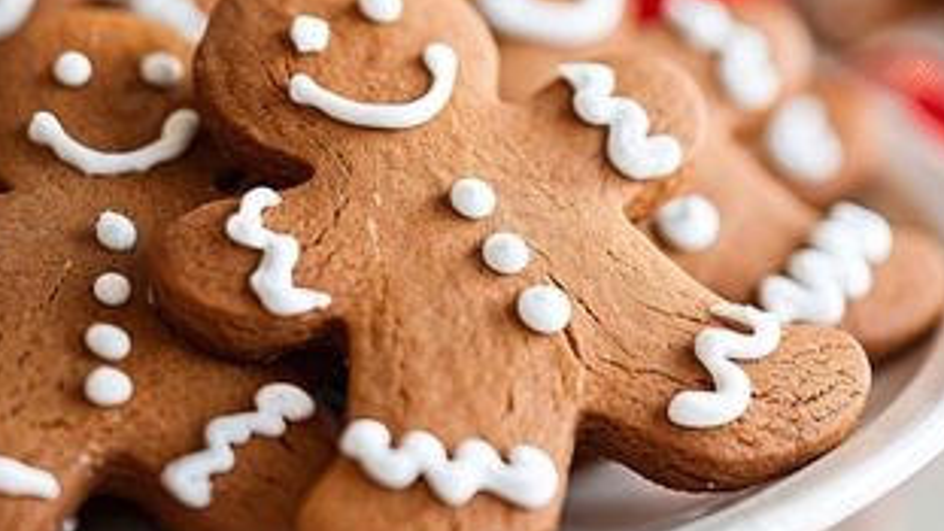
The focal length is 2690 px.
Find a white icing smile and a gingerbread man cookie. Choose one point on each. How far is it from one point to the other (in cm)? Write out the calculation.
White icing smile: pixel (116, 162), depth ≈ 37.5 cm
Gingerbread man cookie: pixel (468, 271), depth ≈ 35.9 cm
Gap across the image ≈ 5.2 cm
Depth gap = 37.5 - 35.9 = 1.6 cm
Distance = √(gap across the image² + depth gap²) = √(5.2² + 1.6²) = 5.4 cm
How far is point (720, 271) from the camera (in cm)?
39.9
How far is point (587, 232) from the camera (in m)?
0.369
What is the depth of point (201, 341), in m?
0.354
